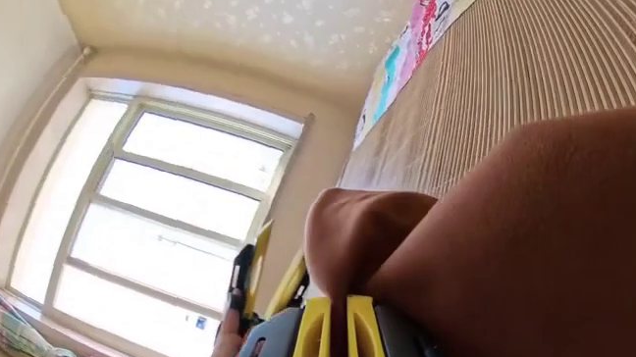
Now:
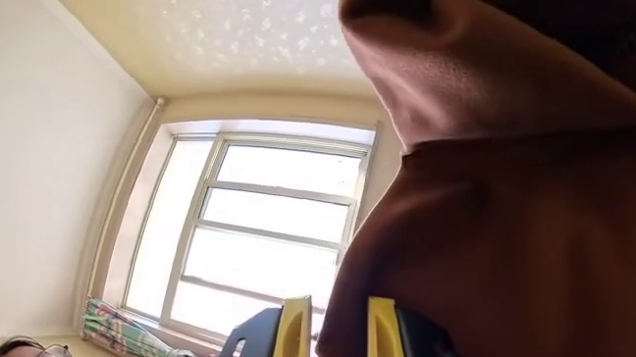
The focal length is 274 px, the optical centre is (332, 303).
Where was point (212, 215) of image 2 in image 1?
[111, 190]
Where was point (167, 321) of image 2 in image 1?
[50, 310]
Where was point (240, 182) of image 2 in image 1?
[149, 157]
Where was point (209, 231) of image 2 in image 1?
[104, 209]
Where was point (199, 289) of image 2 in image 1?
[85, 276]
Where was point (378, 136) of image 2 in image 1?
[306, 130]
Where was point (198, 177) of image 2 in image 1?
[104, 143]
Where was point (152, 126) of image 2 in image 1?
[71, 77]
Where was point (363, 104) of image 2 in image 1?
[298, 92]
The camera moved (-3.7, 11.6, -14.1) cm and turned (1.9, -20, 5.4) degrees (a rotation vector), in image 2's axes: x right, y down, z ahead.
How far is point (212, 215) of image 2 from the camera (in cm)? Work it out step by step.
In image 1: (111, 190)
Lens distortion: too large to triangulate
Depth ≈ 209.3 cm
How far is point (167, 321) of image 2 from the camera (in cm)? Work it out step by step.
In image 1: (50, 310)
Lens distortion: too large to triangulate
Depth ≈ 205.9 cm
